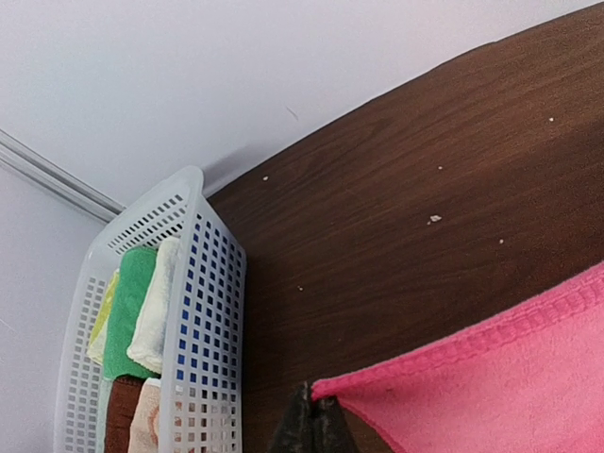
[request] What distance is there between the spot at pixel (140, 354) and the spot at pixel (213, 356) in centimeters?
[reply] roughly 8.8 centimeters
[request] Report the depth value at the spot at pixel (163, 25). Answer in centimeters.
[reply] roughly 23.6 centimeters
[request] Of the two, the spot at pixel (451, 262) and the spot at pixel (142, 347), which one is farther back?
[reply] the spot at pixel (142, 347)
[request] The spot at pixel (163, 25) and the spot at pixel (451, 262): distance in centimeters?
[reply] roughly 32.6 centimeters
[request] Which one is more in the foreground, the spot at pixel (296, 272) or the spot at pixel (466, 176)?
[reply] the spot at pixel (466, 176)
